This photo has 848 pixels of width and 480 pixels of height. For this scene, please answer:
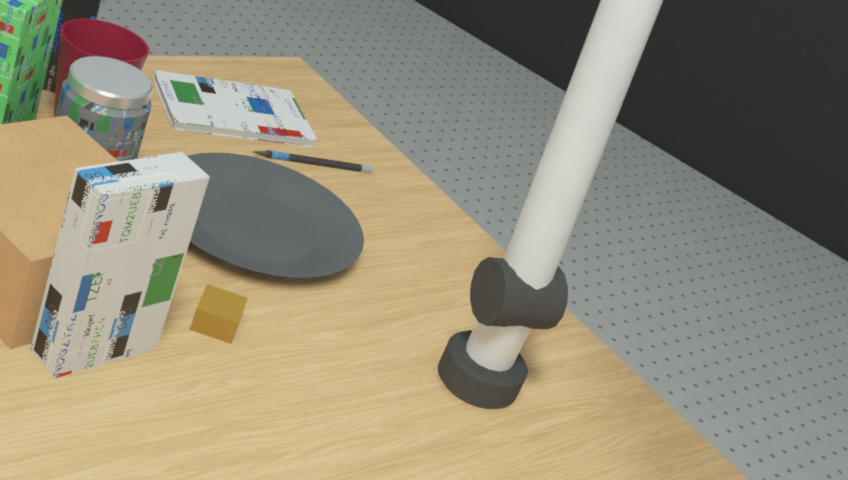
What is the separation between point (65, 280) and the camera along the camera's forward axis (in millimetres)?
949

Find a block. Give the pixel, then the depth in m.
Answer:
(218, 313), 1.087 m

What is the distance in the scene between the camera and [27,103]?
3.881ft

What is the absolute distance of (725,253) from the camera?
11.675ft

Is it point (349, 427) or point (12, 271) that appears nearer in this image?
point (12, 271)

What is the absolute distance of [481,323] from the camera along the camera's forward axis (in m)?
1.115

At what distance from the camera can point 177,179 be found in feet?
3.119

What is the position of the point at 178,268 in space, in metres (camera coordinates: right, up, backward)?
(-0.198, -0.023, -1.012)

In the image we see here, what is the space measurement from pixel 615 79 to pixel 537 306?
0.213m

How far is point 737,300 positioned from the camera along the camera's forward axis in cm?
333.7

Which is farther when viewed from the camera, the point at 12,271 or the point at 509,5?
the point at 509,5

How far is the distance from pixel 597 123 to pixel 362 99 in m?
2.568

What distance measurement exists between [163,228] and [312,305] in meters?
0.251

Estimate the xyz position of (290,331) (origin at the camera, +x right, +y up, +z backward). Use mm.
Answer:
(-121, -83, -1143)

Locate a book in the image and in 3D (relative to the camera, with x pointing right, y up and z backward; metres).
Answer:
[232, 109], at (-0.220, 0.150, -1.444)

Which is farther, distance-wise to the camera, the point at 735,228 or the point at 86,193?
the point at 735,228

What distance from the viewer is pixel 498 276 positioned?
3.599 ft

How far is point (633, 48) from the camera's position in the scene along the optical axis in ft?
3.324

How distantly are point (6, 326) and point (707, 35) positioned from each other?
3.201 m
